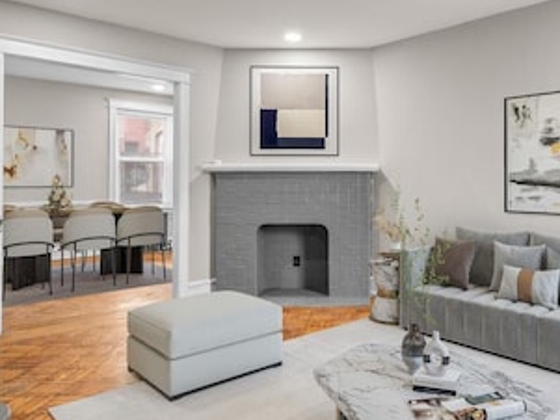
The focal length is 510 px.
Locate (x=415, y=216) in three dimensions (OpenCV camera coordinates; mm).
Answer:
(1425, 64, 5152)

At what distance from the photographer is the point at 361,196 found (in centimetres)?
544

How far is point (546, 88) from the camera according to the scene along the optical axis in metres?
3.91

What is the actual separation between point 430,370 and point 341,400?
1.50 ft

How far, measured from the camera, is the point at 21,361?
3.97 meters

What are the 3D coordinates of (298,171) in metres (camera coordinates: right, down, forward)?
(0.23, -0.41, 5.48)

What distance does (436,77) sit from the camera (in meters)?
4.86

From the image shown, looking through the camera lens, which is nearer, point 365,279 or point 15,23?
point 15,23

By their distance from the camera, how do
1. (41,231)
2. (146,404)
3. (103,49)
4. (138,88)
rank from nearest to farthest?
1. (146,404)
2. (103,49)
3. (41,231)
4. (138,88)

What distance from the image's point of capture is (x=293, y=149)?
5624mm

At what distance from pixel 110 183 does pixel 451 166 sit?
20.2 ft

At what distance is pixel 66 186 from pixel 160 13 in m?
4.73

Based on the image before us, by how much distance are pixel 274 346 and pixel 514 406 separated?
1842mm

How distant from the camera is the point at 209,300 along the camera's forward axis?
11.8ft

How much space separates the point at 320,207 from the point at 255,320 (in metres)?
2.26

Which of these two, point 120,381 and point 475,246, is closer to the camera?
point 120,381

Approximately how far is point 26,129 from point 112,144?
1237 mm

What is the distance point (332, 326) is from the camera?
4.56 meters

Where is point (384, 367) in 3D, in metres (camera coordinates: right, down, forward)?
(0.53, 0.77, 2.53)

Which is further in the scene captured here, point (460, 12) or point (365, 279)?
point (365, 279)

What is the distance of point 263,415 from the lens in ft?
9.49

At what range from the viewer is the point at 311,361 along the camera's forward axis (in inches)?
144

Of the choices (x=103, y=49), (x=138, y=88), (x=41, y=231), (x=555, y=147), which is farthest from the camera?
(x=138, y=88)
